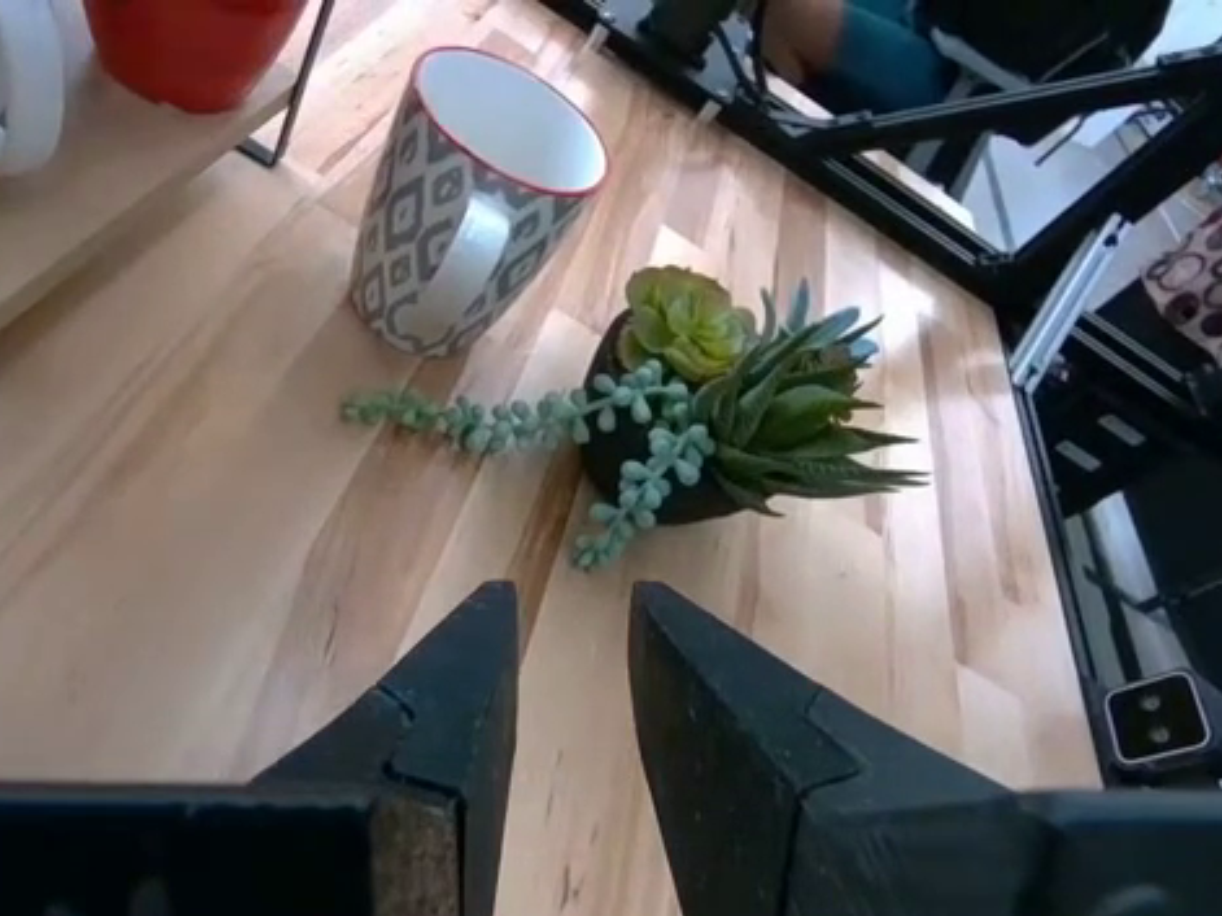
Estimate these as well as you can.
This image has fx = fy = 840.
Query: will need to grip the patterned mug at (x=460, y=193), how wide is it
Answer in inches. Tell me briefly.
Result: The true width of the patterned mug at (x=460, y=193) is 3.0 inches.
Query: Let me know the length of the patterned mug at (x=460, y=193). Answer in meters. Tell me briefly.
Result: The longest side of the patterned mug at (x=460, y=193) is approximately 0.124 meters.
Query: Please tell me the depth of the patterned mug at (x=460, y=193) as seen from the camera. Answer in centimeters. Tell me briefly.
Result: The distance between the lens and the patterned mug at (x=460, y=193) is 29.7 centimeters.
